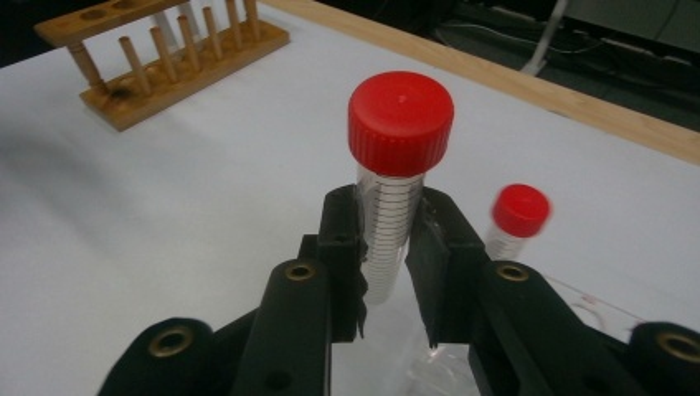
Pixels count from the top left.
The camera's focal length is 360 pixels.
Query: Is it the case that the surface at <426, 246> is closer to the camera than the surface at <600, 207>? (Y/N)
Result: Y.
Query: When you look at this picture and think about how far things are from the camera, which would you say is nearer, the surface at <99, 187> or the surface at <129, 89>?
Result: The surface at <99, 187>.
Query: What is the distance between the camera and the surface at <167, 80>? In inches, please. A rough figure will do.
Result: 15in.
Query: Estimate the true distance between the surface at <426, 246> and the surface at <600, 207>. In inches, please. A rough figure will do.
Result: 12in.
